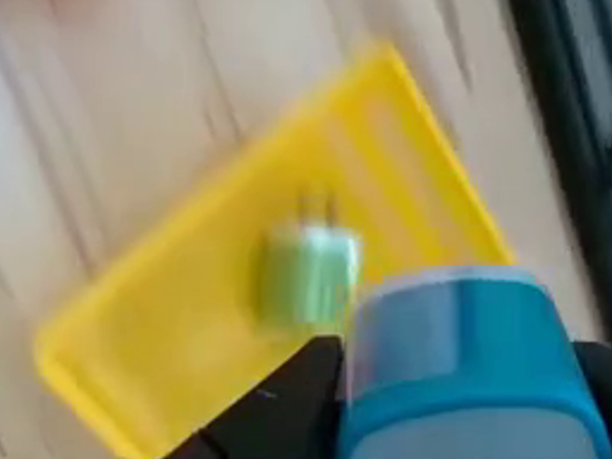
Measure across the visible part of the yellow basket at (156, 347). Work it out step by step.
Physical size ~ 15.5 cm
Opposite edges: (45, 380), (451, 151)
Size in pixels = sqrt((451 - 45)**2 + (380 - 151)**2) = 466 px
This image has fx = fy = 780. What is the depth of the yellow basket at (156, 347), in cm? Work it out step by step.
Depth = focal length * physical size / size in pixels = 780 * 15.5 / 466 = 25.9 cm
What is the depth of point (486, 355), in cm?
8.3
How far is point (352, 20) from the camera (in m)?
0.328
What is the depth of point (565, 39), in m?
0.399
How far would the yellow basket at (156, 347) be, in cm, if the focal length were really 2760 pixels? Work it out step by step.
Depth = focal length * physical size / size in pixels = 2760 * 15.5 / 466 = 91.8 cm
